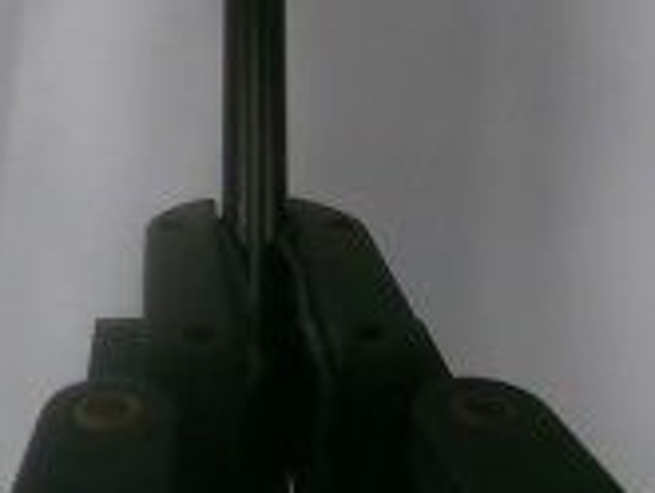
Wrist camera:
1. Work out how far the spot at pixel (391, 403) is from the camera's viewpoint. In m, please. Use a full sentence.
The distance between the camera and the spot at pixel (391, 403) comes out to 0.079 metres.
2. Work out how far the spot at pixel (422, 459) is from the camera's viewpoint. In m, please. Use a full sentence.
The distance between the camera and the spot at pixel (422, 459) comes out to 0.072 metres.
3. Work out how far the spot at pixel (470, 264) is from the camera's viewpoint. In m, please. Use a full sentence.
The distance between the camera and the spot at pixel (470, 264) comes out to 0.170 metres.
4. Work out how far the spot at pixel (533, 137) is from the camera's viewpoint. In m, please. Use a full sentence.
The distance between the camera and the spot at pixel (533, 137) comes out to 0.177 metres.
